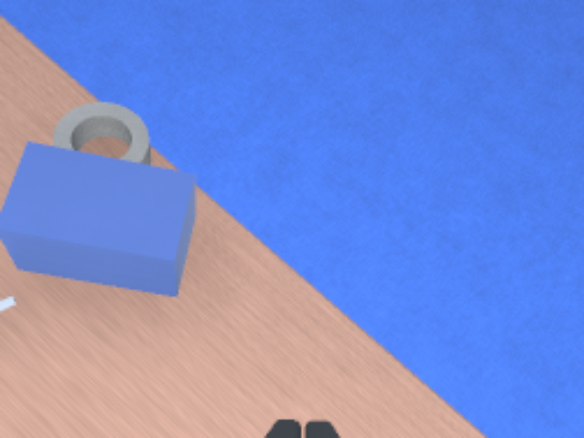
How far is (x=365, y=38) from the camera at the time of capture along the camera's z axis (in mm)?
1352

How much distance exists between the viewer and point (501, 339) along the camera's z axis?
1052 mm

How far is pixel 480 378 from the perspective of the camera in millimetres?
1012

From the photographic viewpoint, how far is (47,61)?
16.38 inches

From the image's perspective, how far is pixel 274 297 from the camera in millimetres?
356

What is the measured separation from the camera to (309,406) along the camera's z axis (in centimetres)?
32.7
